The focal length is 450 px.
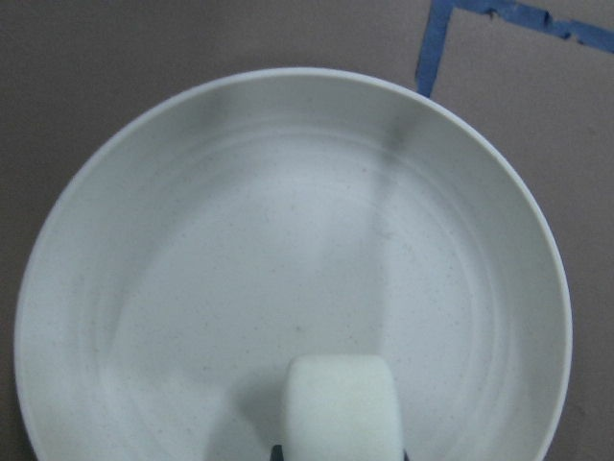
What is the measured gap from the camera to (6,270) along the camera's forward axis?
18.3 centimetres

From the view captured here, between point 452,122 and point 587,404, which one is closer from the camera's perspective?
point 452,122

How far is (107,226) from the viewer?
18.0 cm

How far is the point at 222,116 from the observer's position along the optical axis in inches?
7.05

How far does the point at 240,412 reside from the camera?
189 mm

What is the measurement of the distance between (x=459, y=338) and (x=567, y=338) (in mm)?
42

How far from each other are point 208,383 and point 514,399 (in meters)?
0.13

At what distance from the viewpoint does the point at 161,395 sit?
0.619 feet

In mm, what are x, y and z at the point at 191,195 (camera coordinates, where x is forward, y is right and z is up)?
(188, -49, 16)

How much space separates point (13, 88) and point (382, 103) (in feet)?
0.49

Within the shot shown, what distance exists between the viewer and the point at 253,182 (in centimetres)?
19.1

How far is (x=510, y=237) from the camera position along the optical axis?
0.18m

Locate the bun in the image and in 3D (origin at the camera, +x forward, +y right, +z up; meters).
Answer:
[342, 405], at (0.148, 0.011, -0.057)

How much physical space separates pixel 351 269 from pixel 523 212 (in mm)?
74

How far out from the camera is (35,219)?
0.18 m

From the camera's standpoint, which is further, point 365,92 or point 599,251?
point 599,251

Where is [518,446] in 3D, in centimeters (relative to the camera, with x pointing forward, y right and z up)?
(17.9, 8.5, -8.6)

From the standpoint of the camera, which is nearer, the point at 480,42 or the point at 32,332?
the point at 32,332
